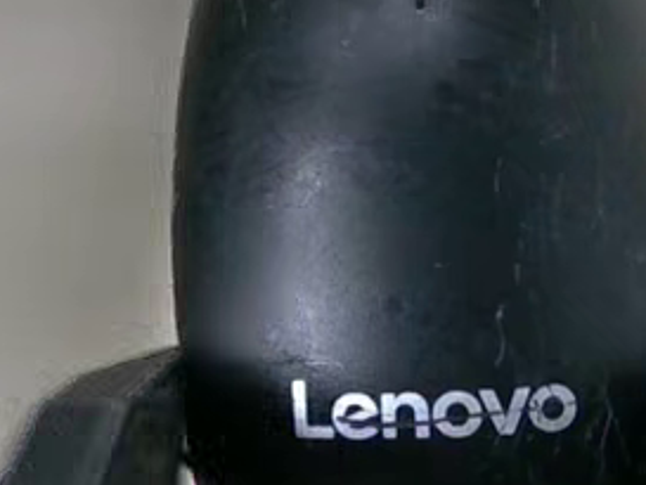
> From where this photo was taken, how far away is the mouse cover at (438, 204)?
8.6 cm
> From where this photo was taken, how far away is the spot at (46, 351)?
12.4 cm
> From where this photo was taken, how far away is the spot at (72, 277)?
12.7 cm
> From where this photo was taken, how far away is the spot at (576, 282)?
8.4 cm
> From where this photo was taken, how far away is the spot at (630, 36)?
9.8 cm
> From where this photo was taken, how far away is the spot at (102, 10)?
14.1 cm
